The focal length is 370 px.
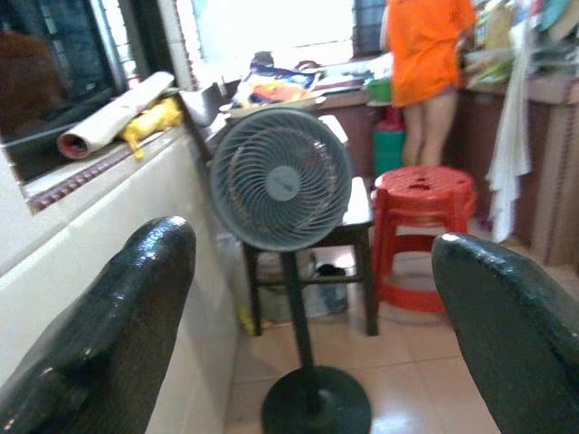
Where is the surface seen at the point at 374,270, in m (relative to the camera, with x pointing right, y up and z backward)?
(0.249, -0.165, -1.120)

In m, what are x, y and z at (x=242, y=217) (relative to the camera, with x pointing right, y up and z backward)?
(-0.085, -0.002, -0.639)

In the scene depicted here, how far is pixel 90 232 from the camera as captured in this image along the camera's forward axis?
47.7 centimetres

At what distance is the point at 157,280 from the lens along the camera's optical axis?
0.073 m

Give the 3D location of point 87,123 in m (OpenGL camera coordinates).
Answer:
(-0.310, 0.141, -0.557)

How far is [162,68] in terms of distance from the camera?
102.6 cm

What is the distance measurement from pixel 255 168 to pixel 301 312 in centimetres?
36.5

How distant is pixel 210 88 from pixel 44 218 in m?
0.833

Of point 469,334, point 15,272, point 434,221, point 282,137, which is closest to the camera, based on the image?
point 469,334

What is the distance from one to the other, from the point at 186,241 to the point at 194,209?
0.809 meters

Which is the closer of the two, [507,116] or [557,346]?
[557,346]

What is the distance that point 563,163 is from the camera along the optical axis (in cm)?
114.0

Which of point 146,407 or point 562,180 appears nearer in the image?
point 146,407

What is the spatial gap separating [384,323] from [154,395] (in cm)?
116.5

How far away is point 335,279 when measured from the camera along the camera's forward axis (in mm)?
1043

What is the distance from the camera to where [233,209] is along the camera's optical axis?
63.3cm

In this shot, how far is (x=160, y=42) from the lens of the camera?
3.263ft

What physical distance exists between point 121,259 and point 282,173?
56.4 centimetres

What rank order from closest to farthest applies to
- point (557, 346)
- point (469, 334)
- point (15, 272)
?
point (557, 346) → point (469, 334) → point (15, 272)

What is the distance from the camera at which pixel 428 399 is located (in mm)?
906

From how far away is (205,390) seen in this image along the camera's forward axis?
787mm

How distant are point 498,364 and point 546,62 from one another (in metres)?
1.437
